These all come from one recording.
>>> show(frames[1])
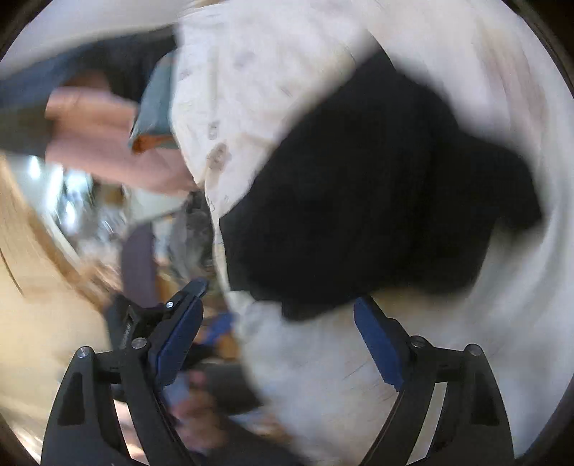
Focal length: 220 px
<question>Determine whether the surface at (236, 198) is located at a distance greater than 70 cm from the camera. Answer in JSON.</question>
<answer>{"estimate": false}</answer>
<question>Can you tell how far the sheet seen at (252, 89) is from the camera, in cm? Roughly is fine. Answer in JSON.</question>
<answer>{"estimate_cm": 30}</answer>
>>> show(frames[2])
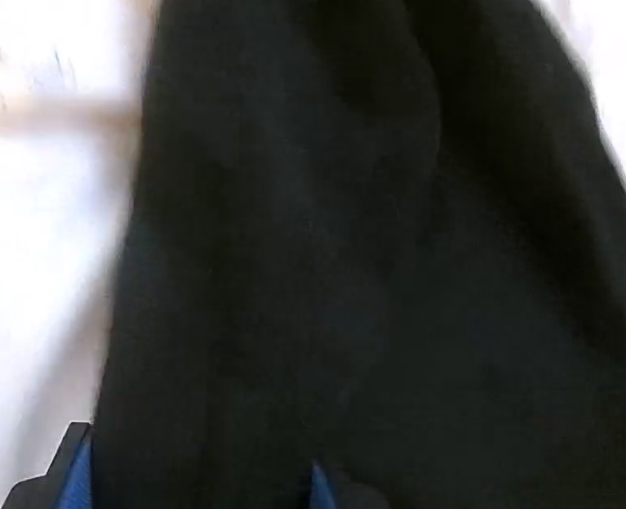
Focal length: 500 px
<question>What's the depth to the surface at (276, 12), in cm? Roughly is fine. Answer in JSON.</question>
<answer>{"estimate_cm": 16}</answer>
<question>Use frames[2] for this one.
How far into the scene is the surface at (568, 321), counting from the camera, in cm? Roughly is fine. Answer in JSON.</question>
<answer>{"estimate_cm": 21}</answer>
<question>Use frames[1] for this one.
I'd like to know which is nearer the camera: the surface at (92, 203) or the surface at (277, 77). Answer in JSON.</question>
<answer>{"estimate": "surface at (277, 77)"}</answer>
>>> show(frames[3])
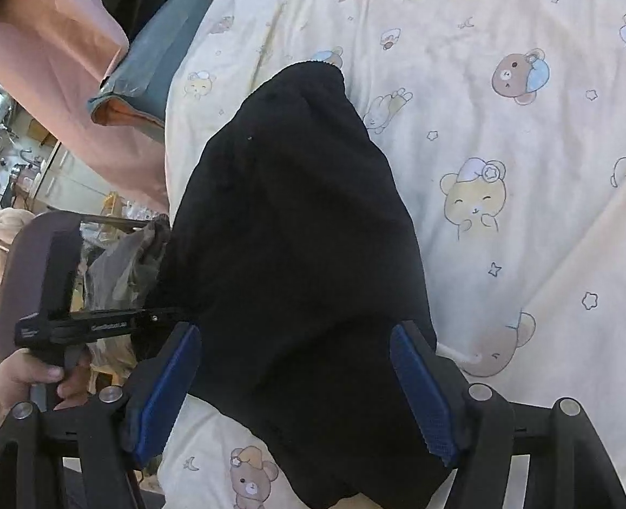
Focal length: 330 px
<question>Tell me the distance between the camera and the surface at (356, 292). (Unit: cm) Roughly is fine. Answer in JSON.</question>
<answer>{"estimate_cm": 20}</answer>
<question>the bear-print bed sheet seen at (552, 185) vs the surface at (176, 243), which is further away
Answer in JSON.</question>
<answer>{"estimate": "surface at (176, 243)"}</answer>
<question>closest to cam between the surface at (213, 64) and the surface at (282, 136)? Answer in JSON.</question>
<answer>{"estimate": "surface at (282, 136)"}</answer>
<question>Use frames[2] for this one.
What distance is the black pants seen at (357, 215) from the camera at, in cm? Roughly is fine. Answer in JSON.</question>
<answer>{"estimate_cm": 16}</answer>
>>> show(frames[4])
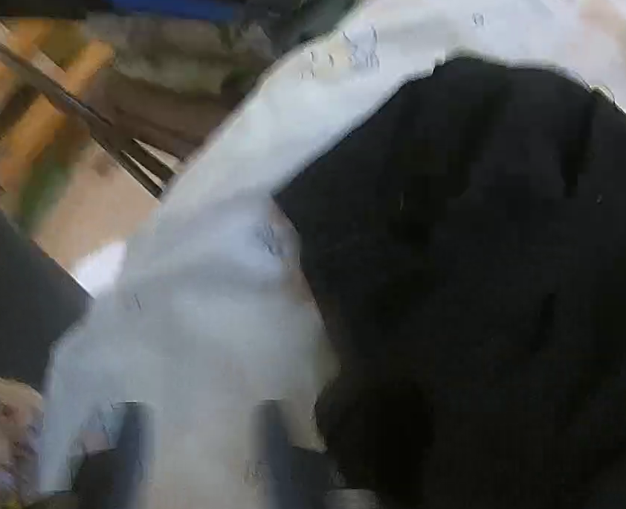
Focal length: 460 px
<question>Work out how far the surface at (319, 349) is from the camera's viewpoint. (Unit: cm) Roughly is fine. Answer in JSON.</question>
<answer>{"estimate_cm": 20}</answer>
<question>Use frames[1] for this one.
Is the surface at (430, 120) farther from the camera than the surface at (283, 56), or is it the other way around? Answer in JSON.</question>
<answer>{"estimate": "surface at (283, 56)"}</answer>
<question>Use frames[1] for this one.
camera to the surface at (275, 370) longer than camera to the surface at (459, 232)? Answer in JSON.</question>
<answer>{"estimate": true}</answer>
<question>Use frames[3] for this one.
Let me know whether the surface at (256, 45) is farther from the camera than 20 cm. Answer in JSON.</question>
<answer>{"estimate": true}</answer>
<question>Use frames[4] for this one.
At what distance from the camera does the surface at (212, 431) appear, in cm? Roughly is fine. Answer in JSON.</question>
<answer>{"estimate_cm": 20}</answer>
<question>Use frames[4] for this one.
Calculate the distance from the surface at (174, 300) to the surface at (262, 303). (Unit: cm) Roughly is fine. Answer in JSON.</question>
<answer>{"estimate_cm": 5}</answer>
